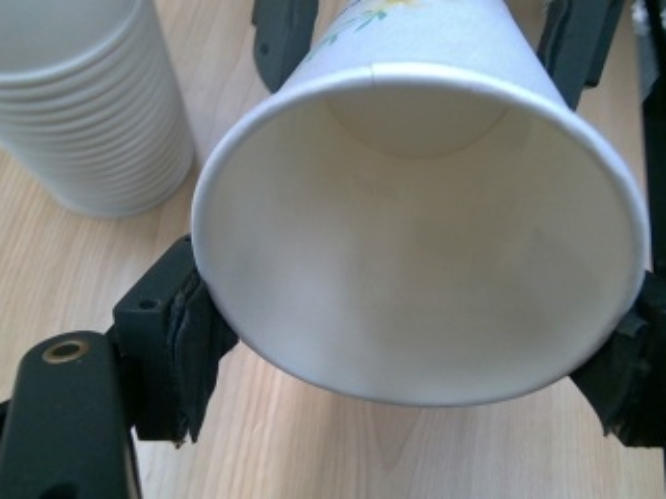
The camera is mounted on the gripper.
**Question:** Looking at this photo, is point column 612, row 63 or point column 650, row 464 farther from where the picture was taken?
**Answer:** point column 612, row 63

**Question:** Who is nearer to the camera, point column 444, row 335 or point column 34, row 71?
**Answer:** point column 444, row 335

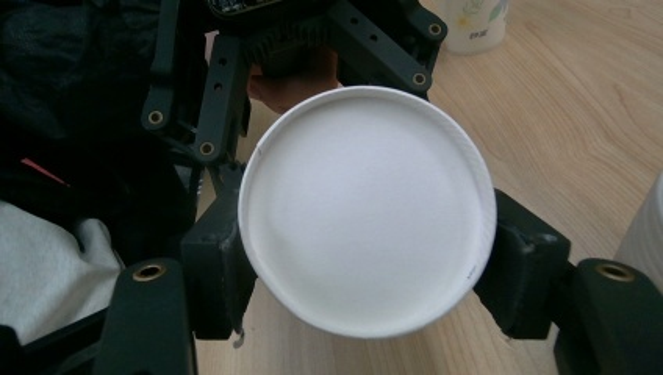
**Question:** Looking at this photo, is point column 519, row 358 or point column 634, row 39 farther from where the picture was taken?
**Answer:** point column 634, row 39

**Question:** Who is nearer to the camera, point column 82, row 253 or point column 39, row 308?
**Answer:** point column 39, row 308

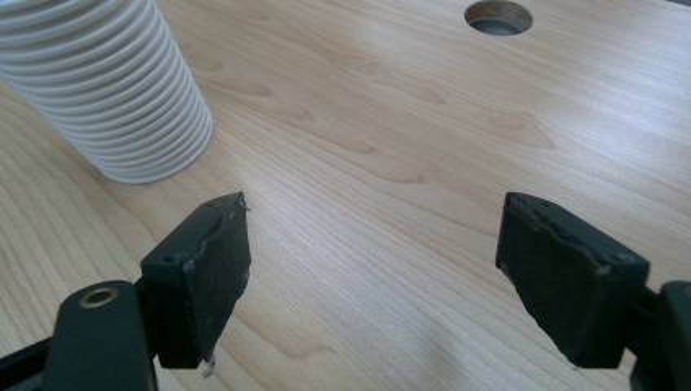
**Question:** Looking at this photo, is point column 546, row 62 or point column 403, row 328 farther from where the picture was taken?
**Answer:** point column 546, row 62

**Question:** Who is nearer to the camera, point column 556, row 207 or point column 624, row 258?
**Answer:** point column 624, row 258

